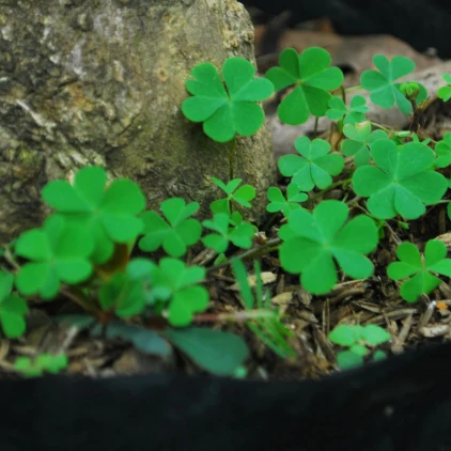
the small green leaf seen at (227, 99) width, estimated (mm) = 20
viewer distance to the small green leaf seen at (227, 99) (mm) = 249
